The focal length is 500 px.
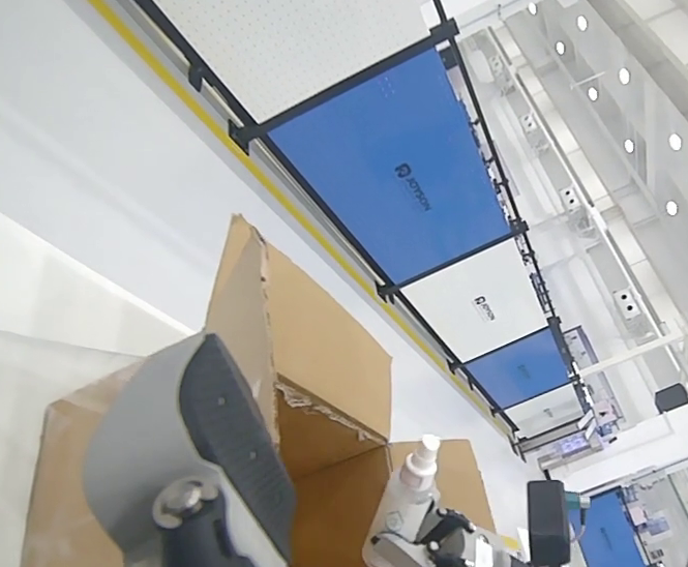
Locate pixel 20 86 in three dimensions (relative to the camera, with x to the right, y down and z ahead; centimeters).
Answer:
(-86.2, -52.4, 161.8)

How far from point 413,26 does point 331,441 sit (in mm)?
2326

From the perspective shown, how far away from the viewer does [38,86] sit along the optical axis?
5.535ft

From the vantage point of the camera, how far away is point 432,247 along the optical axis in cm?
353.5

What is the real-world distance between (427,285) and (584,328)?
378.4cm

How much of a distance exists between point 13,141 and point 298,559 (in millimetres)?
1362

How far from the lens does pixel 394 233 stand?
11.152 feet

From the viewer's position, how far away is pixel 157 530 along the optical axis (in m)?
0.086

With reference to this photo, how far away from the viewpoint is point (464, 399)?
4783 millimetres

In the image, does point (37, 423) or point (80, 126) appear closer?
point (37, 423)

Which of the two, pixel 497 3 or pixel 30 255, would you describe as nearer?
pixel 30 255

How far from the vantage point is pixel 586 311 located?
6512mm

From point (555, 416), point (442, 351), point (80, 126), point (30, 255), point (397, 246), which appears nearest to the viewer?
point (30, 255)

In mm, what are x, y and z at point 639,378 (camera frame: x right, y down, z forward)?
(3996, 1257, 6005)

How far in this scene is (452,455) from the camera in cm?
61.8

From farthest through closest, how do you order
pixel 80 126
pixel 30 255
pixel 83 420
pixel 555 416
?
pixel 555 416
pixel 80 126
pixel 30 255
pixel 83 420

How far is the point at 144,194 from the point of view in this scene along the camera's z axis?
1881 millimetres

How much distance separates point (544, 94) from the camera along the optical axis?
752.4 cm

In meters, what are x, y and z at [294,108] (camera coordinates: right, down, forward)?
(-0.233, -0.865, 2.706)

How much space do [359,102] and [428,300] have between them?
1.749 metres

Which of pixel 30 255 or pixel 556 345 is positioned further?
pixel 556 345

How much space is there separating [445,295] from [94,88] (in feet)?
8.752

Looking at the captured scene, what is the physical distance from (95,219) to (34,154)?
0.671ft
